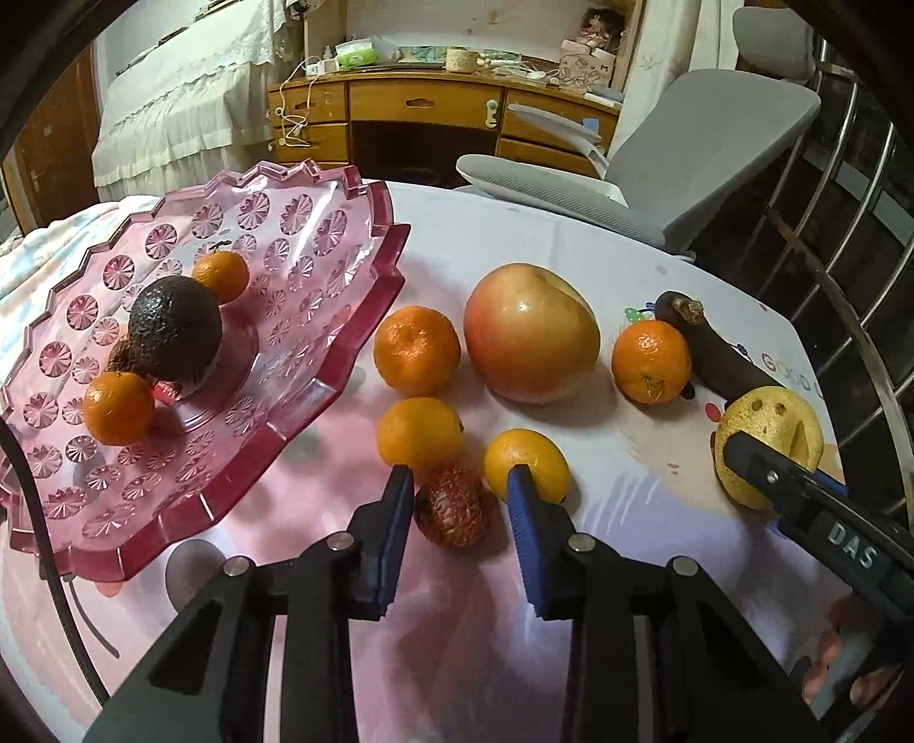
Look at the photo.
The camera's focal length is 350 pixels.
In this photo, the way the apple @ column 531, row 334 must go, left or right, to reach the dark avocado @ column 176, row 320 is left.
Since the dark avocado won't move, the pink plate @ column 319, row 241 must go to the left in the image to meet it.
